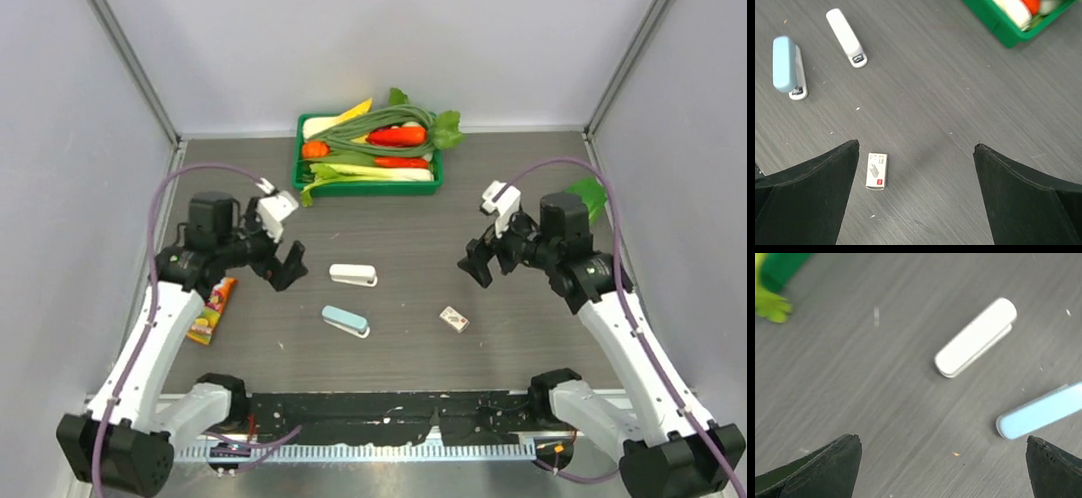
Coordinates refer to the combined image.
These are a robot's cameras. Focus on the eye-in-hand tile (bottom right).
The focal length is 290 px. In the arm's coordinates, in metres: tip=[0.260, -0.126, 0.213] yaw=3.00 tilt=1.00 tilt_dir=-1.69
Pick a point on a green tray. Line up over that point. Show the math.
Green tray: at (780, 264)
Spot straight below the gripper: (949, 443)
Error right in the picture ≈ -0.195 m
Error up in the picture ≈ 0.206 m
Picture right, in the arm's axes = (cos(yaw), sin(yaw)) = (cos(3.00), sin(3.00)) = (-0.990, 0.141)
Picture up, in the arm's axes = (-sin(yaw), cos(yaw)) = (-0.141, -0.990)
Move = error right × picture right + error up × picture up = -0.195 × (-0.990, 0.141) + 0.206 × (-0.141, -0.990) = (0.164, -0.231) m
New position = tip + move = (0.260, -0.126) + (0.164, -0.231) = (0.424, -0.357) m
Length of the move = √(0.164² + (-0.231)²) = 0.283 m
Lined up before the move (within 0.02 m)? 0.283 ≥ 0.02, so no
